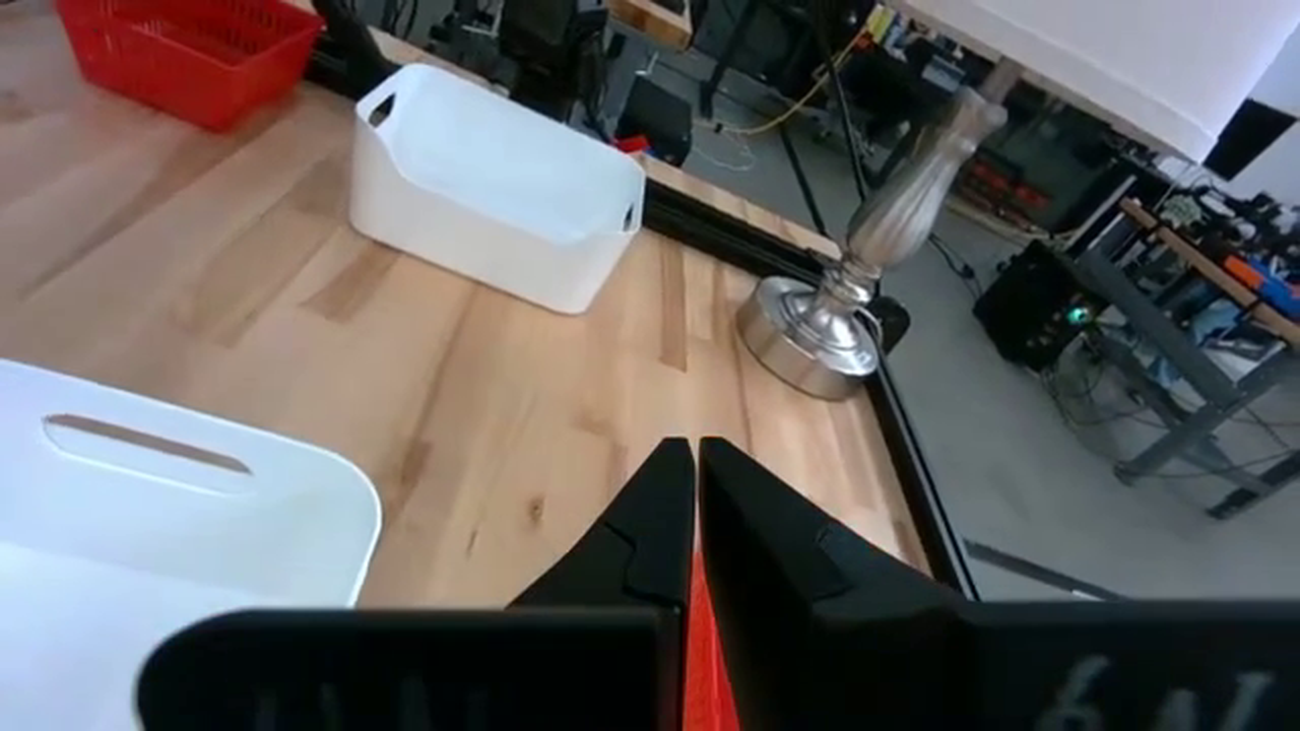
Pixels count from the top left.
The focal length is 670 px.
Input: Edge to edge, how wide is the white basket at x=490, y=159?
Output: Approx. 18.3 centimeters.
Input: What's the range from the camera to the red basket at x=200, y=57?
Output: Approx. 42.5 centimeters.
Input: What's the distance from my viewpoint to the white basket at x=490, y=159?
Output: Approx. 53.2 centimeters.
